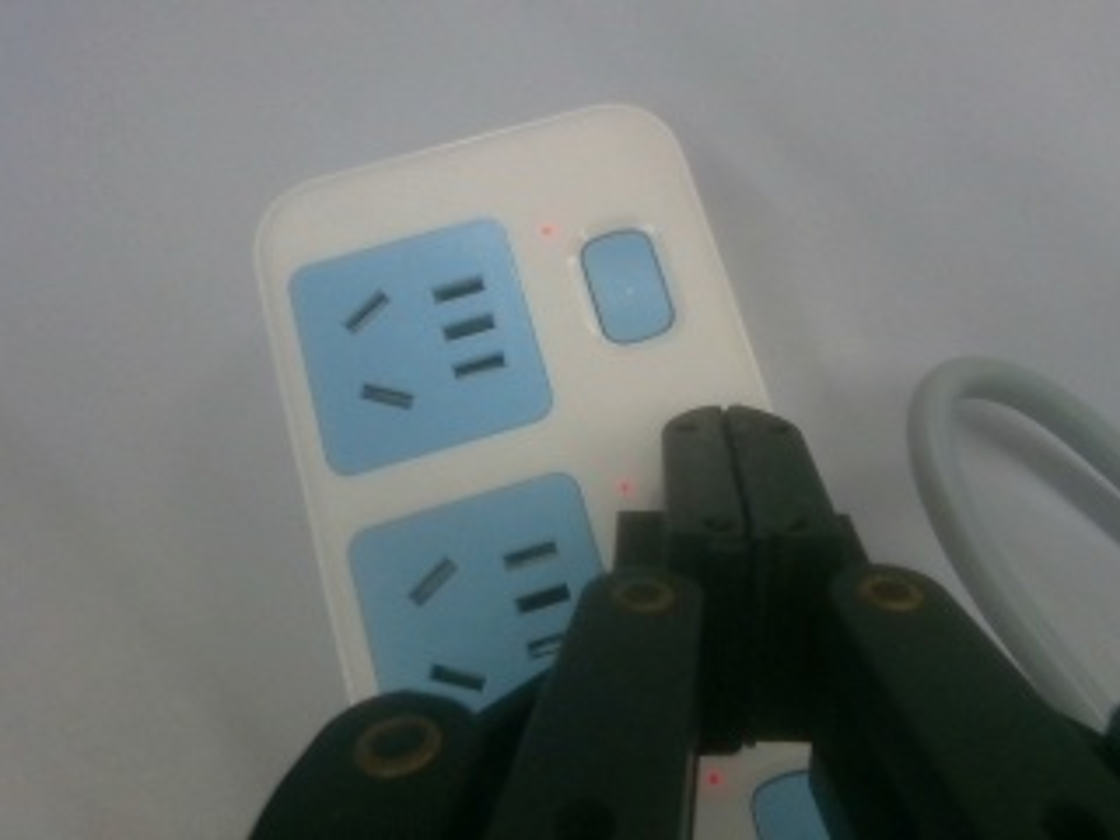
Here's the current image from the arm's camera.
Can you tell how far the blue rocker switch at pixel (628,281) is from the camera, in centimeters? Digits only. 11.8
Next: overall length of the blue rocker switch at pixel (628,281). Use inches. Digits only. 0.7
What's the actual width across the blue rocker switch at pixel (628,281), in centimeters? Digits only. 1.1
